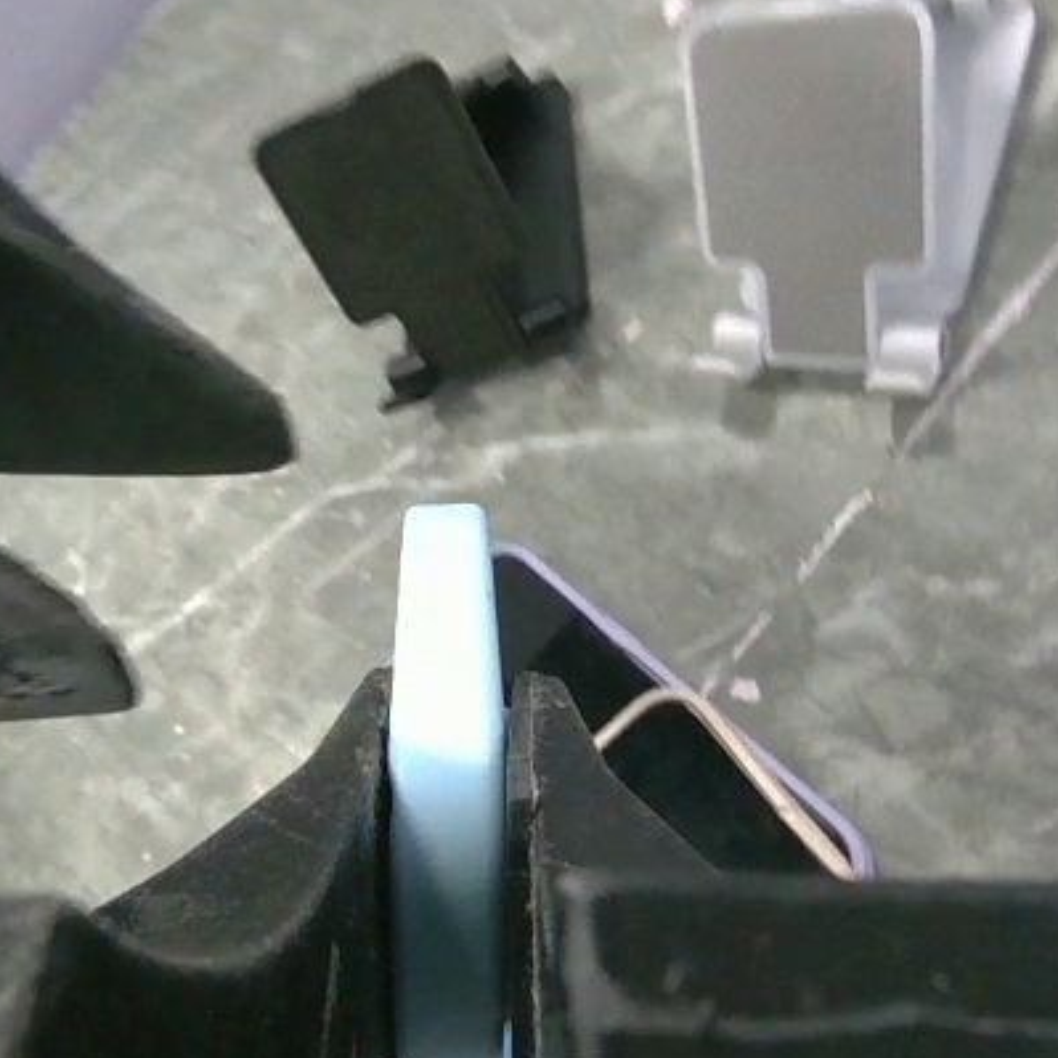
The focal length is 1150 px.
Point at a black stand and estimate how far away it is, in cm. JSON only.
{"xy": [420, 178], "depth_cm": 34.3}
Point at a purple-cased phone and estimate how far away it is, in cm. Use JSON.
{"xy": [629, 645], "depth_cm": 31.7}
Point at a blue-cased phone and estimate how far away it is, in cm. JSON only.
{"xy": [449, 722], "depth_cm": 11.8}
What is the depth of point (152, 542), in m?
0.454
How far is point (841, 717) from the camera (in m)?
0.294
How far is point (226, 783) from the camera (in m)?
0.388
